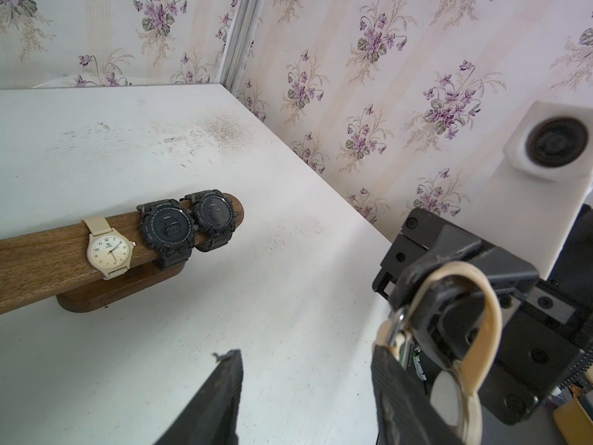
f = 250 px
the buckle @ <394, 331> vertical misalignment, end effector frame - Up 1.5 cm
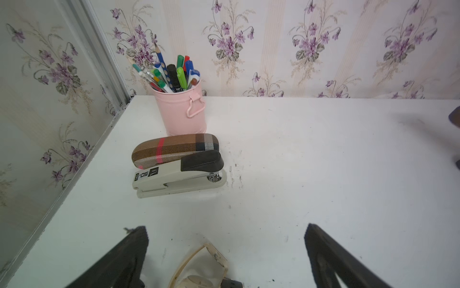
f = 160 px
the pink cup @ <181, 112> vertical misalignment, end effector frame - Up 0.1 cm
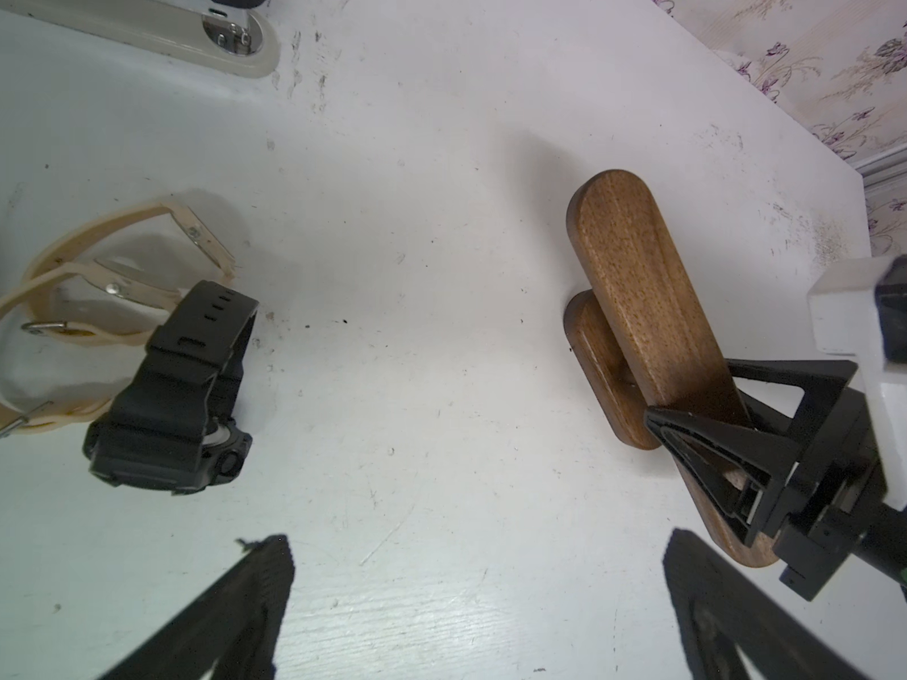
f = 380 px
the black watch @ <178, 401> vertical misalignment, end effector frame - Up 1.0 cm
